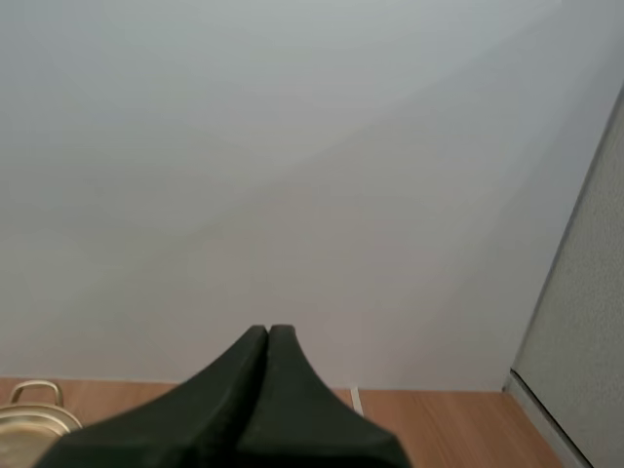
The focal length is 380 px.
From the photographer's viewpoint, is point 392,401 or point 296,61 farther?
point 392,401

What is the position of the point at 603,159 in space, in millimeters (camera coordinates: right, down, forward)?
(370, -100, 479)

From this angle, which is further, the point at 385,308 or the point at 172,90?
the point at 385,308

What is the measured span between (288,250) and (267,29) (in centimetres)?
25.9

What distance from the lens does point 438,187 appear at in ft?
1.596

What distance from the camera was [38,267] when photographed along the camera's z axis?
480 mm

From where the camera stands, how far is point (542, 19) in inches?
16.55

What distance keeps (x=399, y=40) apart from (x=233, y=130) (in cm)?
21.0

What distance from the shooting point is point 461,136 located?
463 mm

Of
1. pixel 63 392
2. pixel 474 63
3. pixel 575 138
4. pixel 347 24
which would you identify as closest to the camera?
pixel 347 24

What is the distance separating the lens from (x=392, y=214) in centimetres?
49.6

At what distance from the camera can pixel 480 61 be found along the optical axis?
0.431 meters

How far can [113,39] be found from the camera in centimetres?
38.6

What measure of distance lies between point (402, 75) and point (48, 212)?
0.449m

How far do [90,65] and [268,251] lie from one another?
0.286m

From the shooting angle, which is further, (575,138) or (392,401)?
(392,401)

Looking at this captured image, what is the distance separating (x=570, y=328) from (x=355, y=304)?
299mm

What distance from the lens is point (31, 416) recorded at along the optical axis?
41.1 centimetres

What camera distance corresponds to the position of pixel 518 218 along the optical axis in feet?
1.690

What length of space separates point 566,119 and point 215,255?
0.477 m

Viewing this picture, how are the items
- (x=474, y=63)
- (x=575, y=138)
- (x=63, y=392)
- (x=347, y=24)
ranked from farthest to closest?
1. (x=63, y=392)
2. (x=575, y=138)
3. (x=474, y=63)
4. (x=347, y=24)

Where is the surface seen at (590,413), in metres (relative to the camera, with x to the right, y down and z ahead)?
(0.359, 0.230, 0.488)

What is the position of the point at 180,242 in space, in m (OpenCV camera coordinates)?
(-0.171, 0.006, 0.483)
